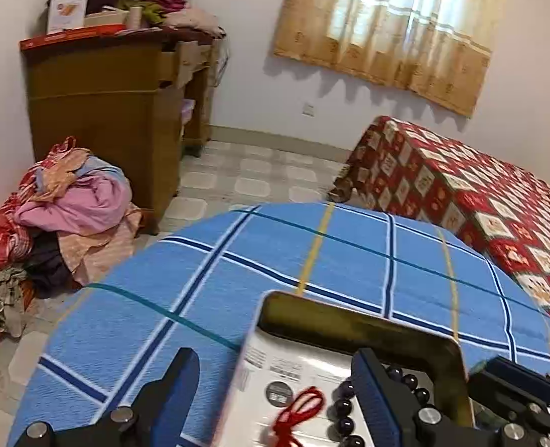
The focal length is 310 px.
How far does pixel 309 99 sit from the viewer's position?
2.024 m

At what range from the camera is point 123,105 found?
35.82 inches

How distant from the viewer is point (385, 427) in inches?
2.72

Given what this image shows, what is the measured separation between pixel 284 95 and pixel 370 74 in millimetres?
600

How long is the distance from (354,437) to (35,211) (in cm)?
101.9

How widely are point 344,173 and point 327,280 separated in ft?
4.210

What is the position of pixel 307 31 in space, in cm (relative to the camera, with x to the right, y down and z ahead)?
(20.4, -124.0, 169.7)

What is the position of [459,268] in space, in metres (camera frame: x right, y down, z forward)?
(0.222, 0.046, 0.321)

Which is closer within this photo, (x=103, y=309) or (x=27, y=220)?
(x=103, y=309)

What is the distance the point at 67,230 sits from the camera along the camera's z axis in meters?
0.811

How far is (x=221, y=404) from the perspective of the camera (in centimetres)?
15.8

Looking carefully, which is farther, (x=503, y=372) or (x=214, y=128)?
(x=214, y=128)

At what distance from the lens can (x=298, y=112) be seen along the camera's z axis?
2.088 metres

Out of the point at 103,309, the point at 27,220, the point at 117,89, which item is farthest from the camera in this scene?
the point at 117,89

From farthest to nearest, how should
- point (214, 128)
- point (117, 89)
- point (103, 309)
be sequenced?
1. point (214, 128)
2. point (117, 89)
3. point (103, 309)

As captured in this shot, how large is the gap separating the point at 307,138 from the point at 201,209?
3.641ft

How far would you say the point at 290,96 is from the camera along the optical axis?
6.626 ft

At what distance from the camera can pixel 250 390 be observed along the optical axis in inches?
6.69

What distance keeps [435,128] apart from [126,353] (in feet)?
8.036

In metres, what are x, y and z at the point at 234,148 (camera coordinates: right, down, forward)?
(-0.279, -0.532, 2.118)

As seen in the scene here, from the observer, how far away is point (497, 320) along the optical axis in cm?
26.0

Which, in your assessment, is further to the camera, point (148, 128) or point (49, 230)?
point (148, 128)

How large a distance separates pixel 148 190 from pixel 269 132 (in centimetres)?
127.6
